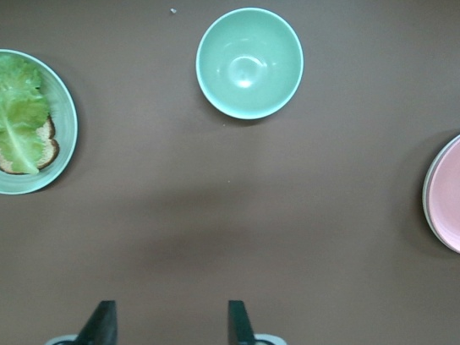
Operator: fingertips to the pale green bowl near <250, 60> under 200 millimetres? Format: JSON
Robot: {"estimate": false}
